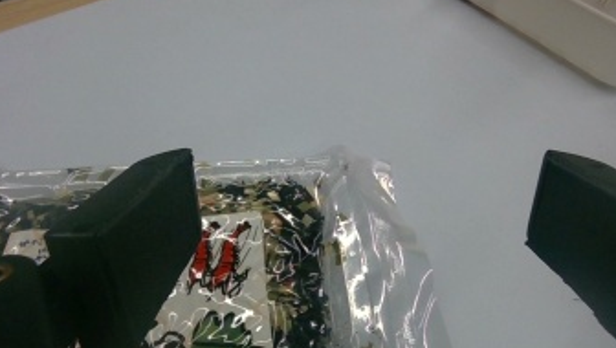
Operator: Compute the depth of the tray near x=591, y=26 in camera coordinates. [centimetres] Round it. Number only.
Robot: 29
Operator: What depth does the camera see the packet near x=253, y=308 at? [centimetres] Round it. Number only.
Robot: 18
Operator: So how far away from us is point x=312, y=123 in this picture? [centimetres] Round it. Number only.
Robot: 28
Operator: How far is point x=211, y=310 from me, looking through this camera? [centimetres] Round it. Number only.
Robot: 18
Operator: how far away is point x=145, y=74 from the camera in this shot
[centimetres] Round it. Number only.
Robot: 30
